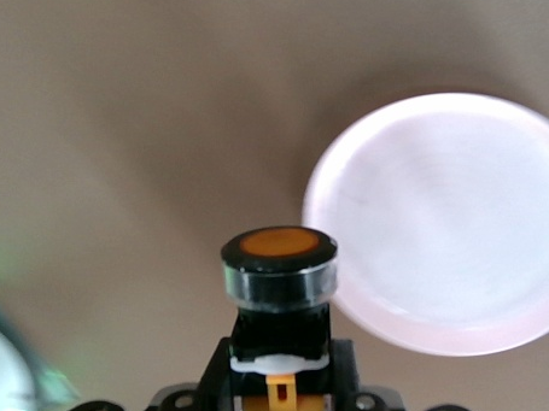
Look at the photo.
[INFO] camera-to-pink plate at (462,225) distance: 29.6 centimeters
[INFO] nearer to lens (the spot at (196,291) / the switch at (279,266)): The switch at (279,266)
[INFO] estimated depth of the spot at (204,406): 12.0 centimeters
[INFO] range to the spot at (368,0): 26.9 centimeters
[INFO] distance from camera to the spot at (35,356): 51.4 centimeters
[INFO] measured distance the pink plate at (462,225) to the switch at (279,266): 20.8 centimeters
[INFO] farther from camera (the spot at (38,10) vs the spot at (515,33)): The spot at (38,10)
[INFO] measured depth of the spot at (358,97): 29.3 centimeters
